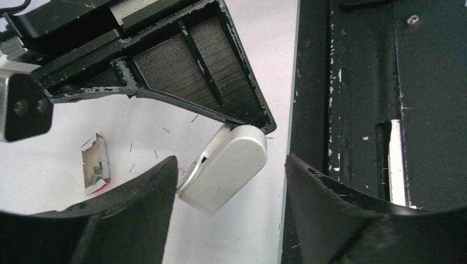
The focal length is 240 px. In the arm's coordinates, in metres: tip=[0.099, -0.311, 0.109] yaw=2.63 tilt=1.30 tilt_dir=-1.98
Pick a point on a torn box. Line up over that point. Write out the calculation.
Torn box: at (96, 170)
Spot straight below the gripper: (232, 161)
Gap right in the picture: about -0.243 m
Gap up in the picture: about 0.040 m, after correcting for the viewing angle (in raw pixels, the point is below the landing spot)
Picture right, in the arm's axes = (cos(yaw), sin(yaw)) = (cos(2.63), sin(2.63)) = (-0.872, 0.490)
Picture up, in the arm's axes = (-sin(yaw), cos(yaw)) = (-0.490, -0.872)
Move = gap right * picture right + gap up * picture up = -0.243 * (-0.872, 0.490) + 0.040 * (-0.490, -0.872) = (0.192, -0.154) m
New position = tip + move = (0.099, -0.311) + (0.192, -0.154) = (0.291, -0.465) m
Length of the move = sqrt(0.192^2 + (-0.154)^2) = 0.246 m
Lined up already (within 0.02 m)? 0.246 >= 0.02, so no
